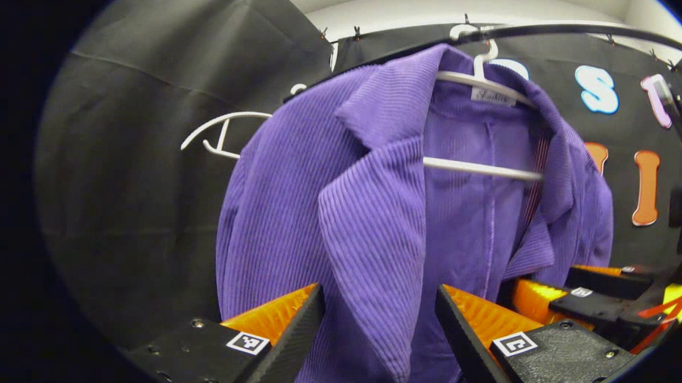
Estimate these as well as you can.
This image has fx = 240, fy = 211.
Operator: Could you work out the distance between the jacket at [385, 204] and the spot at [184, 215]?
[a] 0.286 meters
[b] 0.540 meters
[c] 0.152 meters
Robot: [b]
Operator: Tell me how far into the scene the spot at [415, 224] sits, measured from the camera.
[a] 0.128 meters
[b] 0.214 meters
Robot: [a]
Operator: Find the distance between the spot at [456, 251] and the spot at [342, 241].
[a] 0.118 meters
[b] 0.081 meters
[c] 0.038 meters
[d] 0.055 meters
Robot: [a]
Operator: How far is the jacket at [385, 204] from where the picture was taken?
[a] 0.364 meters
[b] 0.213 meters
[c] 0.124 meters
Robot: [c]
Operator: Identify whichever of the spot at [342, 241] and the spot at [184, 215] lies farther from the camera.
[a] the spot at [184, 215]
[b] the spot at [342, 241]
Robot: [a]
